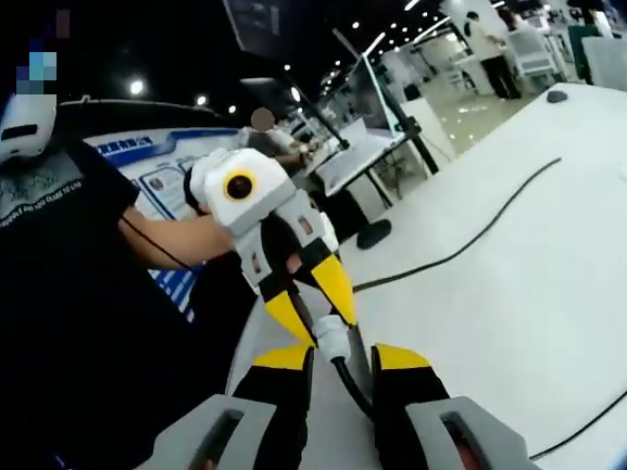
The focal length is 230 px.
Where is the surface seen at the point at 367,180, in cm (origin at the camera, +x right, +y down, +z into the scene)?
(43.2, -43.8, 177.3)

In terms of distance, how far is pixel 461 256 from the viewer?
32.3cm

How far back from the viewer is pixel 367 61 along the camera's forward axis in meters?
0.43

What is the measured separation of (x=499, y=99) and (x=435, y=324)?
3.87 meters

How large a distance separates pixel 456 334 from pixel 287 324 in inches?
9.10

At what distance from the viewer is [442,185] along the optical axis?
505 millimetres

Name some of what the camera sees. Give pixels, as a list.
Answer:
- thin black cable (350,380)

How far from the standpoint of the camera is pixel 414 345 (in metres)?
0.27

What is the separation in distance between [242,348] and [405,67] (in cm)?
570.4

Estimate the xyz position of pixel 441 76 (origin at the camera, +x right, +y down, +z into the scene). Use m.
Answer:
(2.527, -3.275, 3.313)

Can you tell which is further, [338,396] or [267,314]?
[267,314]

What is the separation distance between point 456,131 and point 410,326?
3.08m

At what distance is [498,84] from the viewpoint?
1.91 metres

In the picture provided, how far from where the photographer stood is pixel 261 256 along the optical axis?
0.19 metres

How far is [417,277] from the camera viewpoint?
0.36 meters

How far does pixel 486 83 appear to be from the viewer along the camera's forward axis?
7.255ft

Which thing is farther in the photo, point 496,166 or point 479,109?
point 479,109

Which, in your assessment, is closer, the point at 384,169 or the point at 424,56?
the point at 384,169
